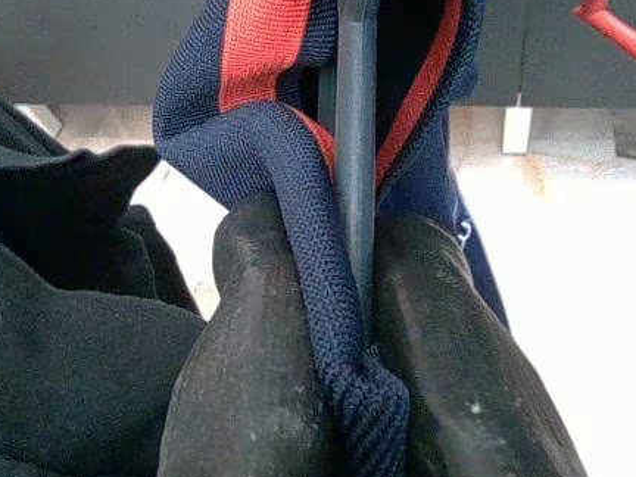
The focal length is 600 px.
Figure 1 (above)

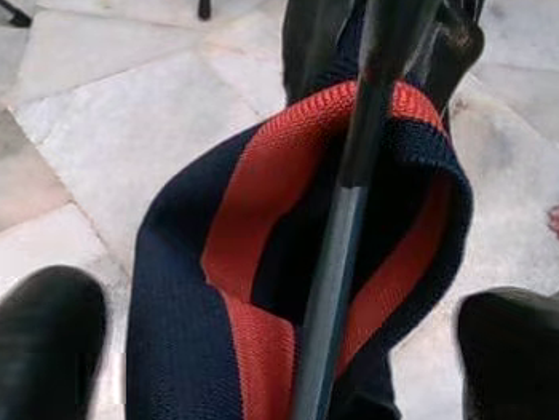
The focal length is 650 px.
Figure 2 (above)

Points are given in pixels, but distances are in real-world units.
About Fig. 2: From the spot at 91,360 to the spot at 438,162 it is 2.2 inches.
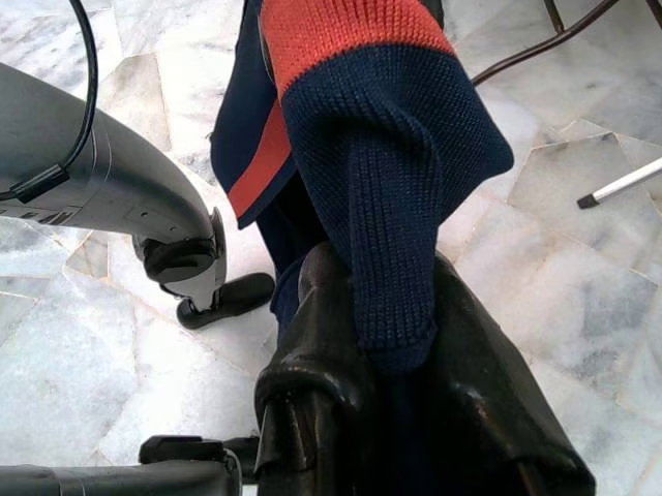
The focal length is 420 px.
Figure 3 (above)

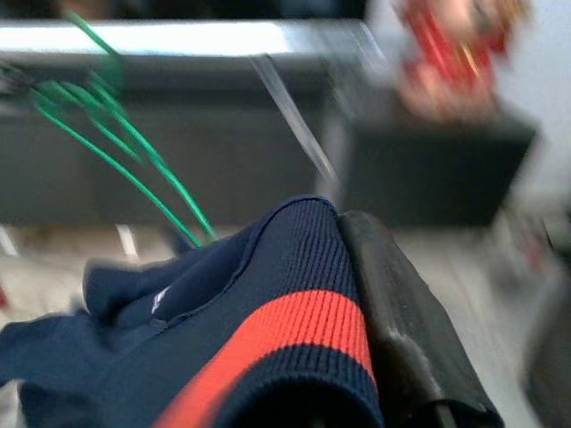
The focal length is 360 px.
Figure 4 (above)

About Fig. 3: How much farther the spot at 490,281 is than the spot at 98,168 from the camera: 21.3 inches.
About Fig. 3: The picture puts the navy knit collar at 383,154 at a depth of 2.4 inches.
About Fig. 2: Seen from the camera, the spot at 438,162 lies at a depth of 3.7 inches.
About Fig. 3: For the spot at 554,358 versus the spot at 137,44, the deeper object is the spot at 137,44.
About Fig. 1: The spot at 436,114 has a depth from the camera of 3.7 inches.
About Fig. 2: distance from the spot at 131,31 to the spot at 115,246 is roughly 17.1 inches
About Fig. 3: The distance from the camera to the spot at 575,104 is 39.1 inches.
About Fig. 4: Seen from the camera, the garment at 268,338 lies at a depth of 2.8 inches.
